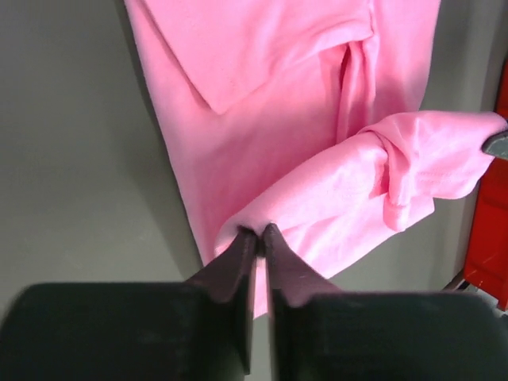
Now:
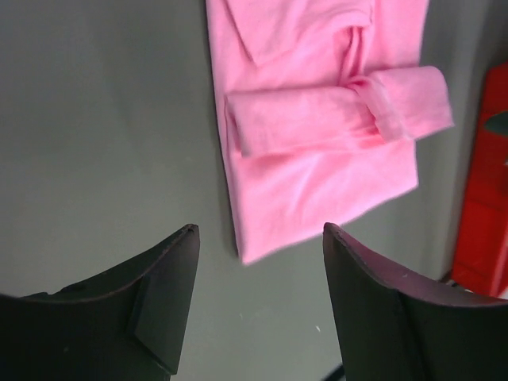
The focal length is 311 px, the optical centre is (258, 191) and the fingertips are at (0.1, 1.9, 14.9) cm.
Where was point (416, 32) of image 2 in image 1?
[428, 35]
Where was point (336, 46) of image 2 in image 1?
[324, 65]
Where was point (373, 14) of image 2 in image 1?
[374, 20]
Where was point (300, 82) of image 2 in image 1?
[280, 119]
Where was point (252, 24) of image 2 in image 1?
[205, 61]
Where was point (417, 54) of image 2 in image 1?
[429, 63]
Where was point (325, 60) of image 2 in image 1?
[312, 84]
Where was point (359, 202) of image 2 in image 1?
[365, 242]
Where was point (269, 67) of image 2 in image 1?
[235, 111]
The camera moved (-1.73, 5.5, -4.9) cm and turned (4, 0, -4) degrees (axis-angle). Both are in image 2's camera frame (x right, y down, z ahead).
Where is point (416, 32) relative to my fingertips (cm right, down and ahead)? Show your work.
Match in image 1: (428, 35)
Lens distortion: small
Without the rotation = (428, 35) rotated by (-4, 0, 4) degrees = (432, 73)
Parallax in y = 73 - 32 = 41 px
Pixels from centre = 73 - 191 = -118 px
Depth = (focal length * move down - pixels from centre * move ahead) / parallax = (311 * 5.5 - (-118) * (-4.9)) / 41 = (1710.5 - 578.2) / 41 = 1132.3 / 41 = 27.6 cm
Right of the camera ≈ 14.2 cm
Down from the camera ≈ -14.3 cm
Offset = (right, down, depth) - fingertips = (14.2, -14.3, 27.6) - (0.1, 1.9, 14.9) = (14.1, -16.2, 12.7) cm
Would the fingertips close on that exact spot? no
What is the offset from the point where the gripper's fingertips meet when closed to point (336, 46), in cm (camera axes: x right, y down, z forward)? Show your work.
Match in image 1: (324, 65)
Lens distortion: small
Without the rotation = (324, 65) rotated by (-4, 0, 4) degrees = (330, 94)
Parallax in y = 94 - 46 = 48 px
Pixels from centre = 94 - 191 = -97 px
Depth = (focal length * move down - pixels from centre * move ahead) / parallax = (311 * 5.5 - (-97) * (-4.9)) / 48 = (1710.5 - 475.3) / 48 = 1235.2 / 48 = 25.7 cm
Right of the camera = (x - centre x) * depth / focal length = (336 - 258) * 25.7 / 311 = 6.4 cm
Down from the camera = (y - centre y) * depth / focal length = (46 - 191) * 25.7 / 311 = -12.0 cm
Offset = (right, down, depth) - fingertips = (6.4, -12.0, 25.7) - (0.1, 1.9, 14.9) = (6.3, -13.9, 10.8) cm
Would the fingertips close on that exact spot? no
